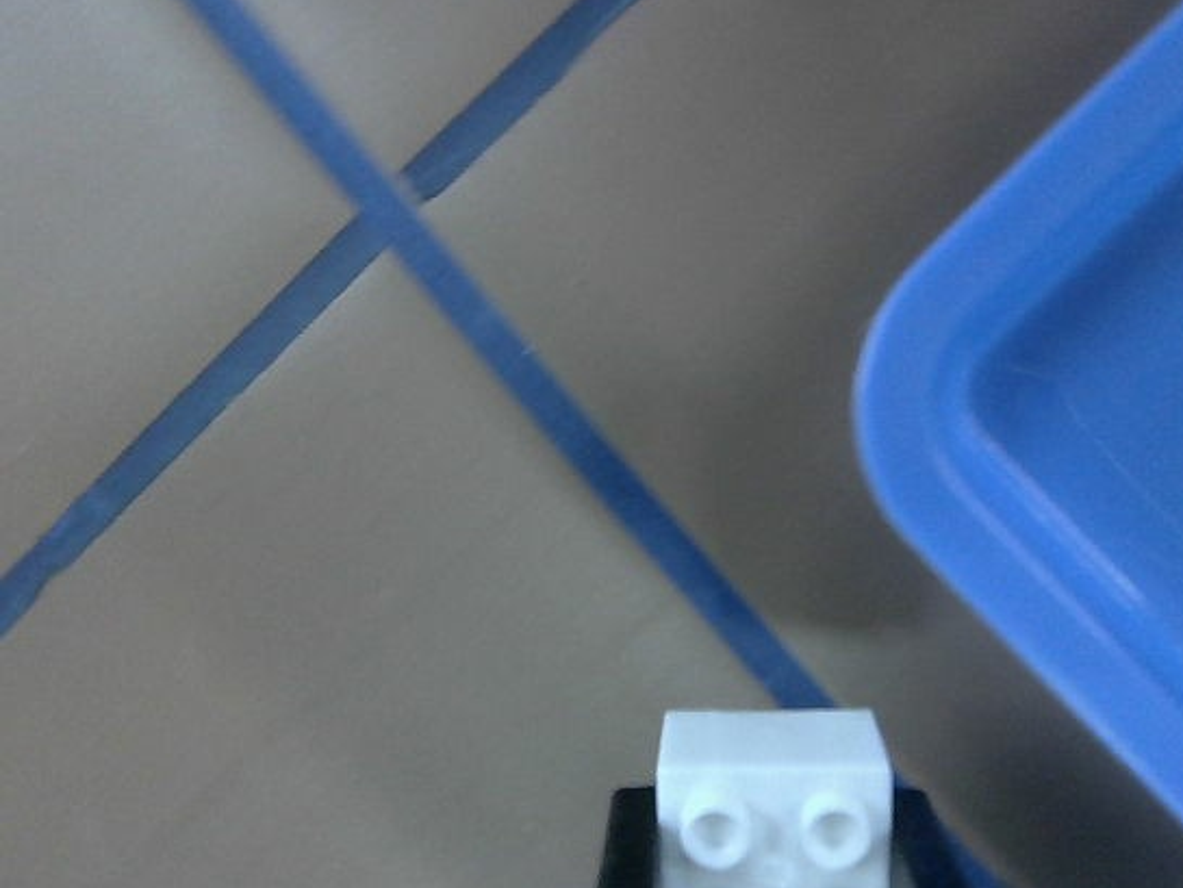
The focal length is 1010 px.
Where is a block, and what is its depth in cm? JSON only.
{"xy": [773, 800], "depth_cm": 13.5}
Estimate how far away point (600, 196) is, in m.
0.225
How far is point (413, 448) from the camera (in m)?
0.236
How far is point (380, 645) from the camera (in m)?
0.243
